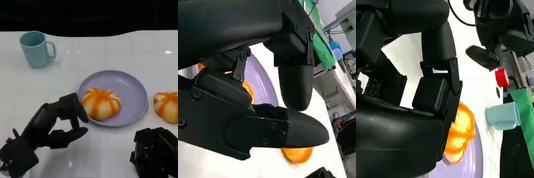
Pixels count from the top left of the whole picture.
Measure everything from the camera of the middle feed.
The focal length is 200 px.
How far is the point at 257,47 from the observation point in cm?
52.2

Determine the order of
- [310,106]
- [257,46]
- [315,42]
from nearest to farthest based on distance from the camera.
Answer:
[257,46] < [310,106] < [315,42]

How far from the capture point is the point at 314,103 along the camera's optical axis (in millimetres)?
712

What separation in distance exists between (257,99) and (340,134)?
237.3 centimetres

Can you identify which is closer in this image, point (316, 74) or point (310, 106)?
point (310, 106)

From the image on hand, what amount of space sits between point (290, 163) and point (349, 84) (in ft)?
4.009

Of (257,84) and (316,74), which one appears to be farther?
(316,74)

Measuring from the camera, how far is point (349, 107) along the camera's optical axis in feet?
7.442

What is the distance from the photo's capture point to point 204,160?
239mm

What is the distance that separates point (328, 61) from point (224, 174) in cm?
88.7

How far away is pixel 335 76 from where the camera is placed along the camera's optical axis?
1.150 m

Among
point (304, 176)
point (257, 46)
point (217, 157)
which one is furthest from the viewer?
point (257, 46)

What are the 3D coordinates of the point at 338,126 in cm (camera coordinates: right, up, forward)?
(94.6, -49.9, 250.9)

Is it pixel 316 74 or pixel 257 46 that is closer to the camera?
pixel 257 46

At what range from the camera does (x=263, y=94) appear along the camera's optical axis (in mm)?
410

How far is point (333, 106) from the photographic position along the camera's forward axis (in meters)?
2.390

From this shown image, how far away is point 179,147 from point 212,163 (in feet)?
0.156

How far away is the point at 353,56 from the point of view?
2545mm

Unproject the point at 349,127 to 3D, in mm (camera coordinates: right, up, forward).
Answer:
(1069, -496, 2446)

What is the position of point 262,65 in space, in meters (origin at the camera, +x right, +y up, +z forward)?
(-0.009, 0.060, 0.503)

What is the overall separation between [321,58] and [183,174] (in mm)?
909

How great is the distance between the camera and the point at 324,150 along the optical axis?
580 millimetres

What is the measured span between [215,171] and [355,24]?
1.498m
